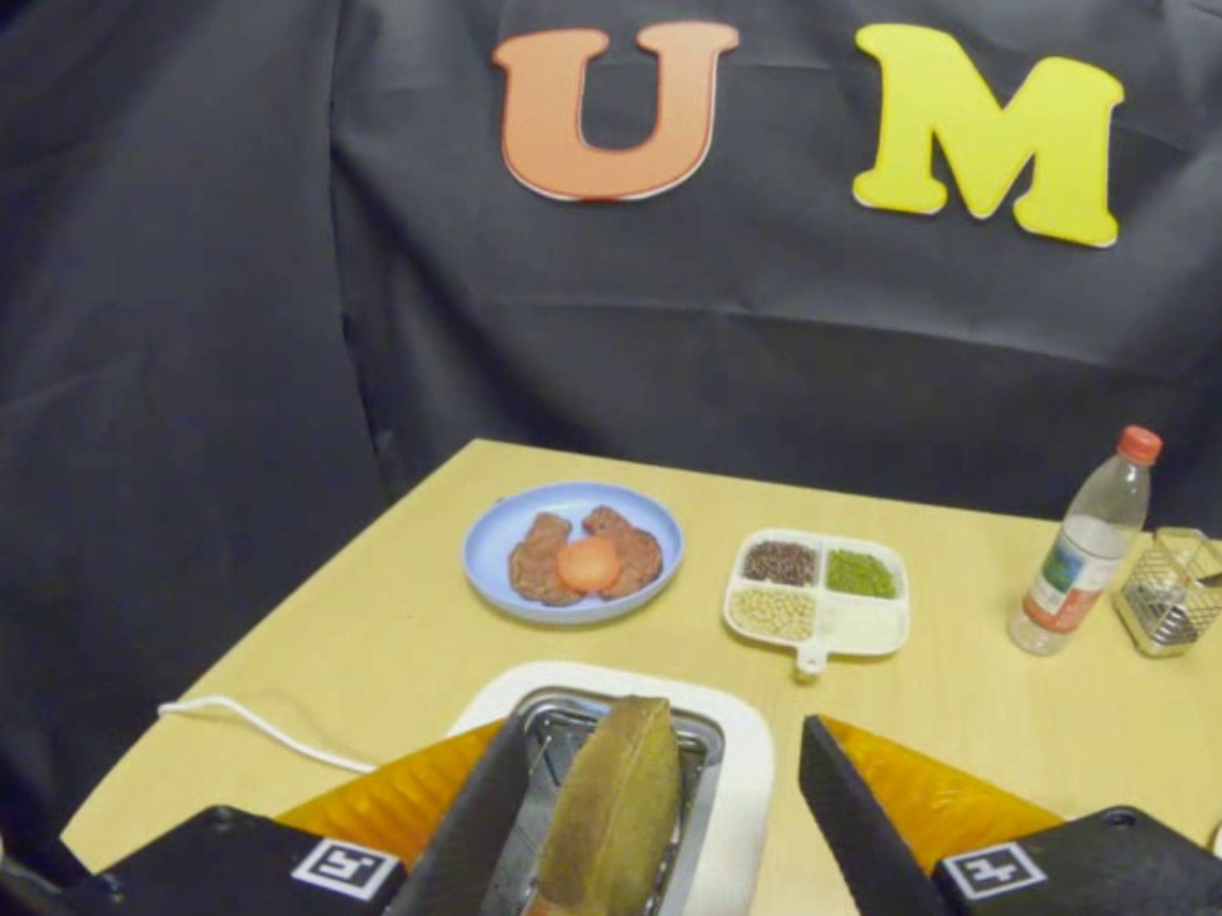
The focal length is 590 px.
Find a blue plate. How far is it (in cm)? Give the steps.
Position in the image: (569, 498)
Opposite edges: (463, 553), (682, 553)
Size in pixels = 682 − 463 = 219 px
Real size ≈ 20.9 cm
Distance from the camera = focal length × real size ÷ size in pixels = 590 × 20.9 ÷ 219 = 56.3 cm
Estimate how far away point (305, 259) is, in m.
0.647
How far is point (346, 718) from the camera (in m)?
0.341
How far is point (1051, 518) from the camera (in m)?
0.755
